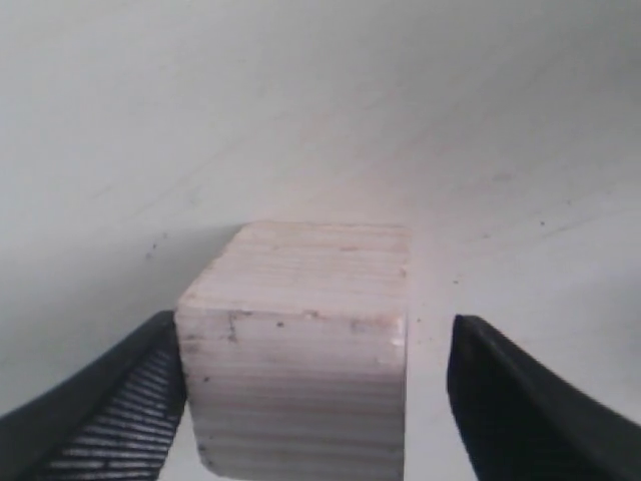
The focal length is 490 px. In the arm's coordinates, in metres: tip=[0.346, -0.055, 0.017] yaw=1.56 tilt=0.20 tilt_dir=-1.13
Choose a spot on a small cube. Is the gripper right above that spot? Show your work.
Small cube: at (292, 323)
Where the gripper would land: (325, 349)
Error right in the image ≈ -0.004 m
Error up in the image ≈ 0.018 m
Image right, in the arm's axes = (cos(yaw), sin(yaw)) = (cos(1.56), sin(1.56)) = (0.011, 1.000)
Image up, in the arm's axes = (-sin(yaw), cos(yaw)) = (-1.000, 0.011)
Move = error right × image right + error up × image up = -0.004 × (0.011, 1.000) + 0.018 × (-1.000, 0.011) = (-0.018, -0.004) m
Target = tip + move = (0.346, -0.055) + (-0.018, -0.004) = (0.328, -0.059) m
Length of the move = √((-0.018)² + (-0.004)²) = 0.018 m
Lined up (within 0.02 m)? 0.018 < 0.02, so yes
